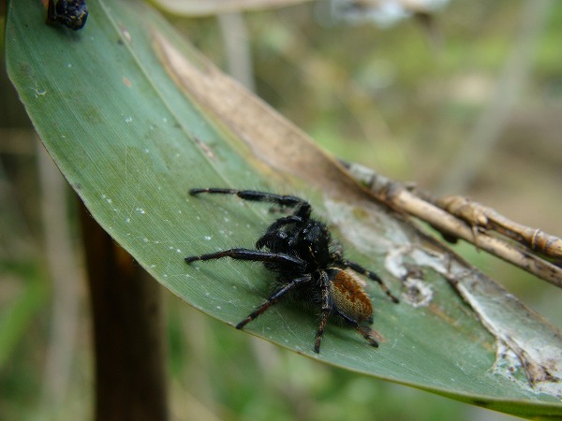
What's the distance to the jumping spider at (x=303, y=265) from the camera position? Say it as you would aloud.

five centimetres

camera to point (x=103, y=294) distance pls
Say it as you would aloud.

five centimetres

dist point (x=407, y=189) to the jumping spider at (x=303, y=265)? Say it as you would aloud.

one centimetre

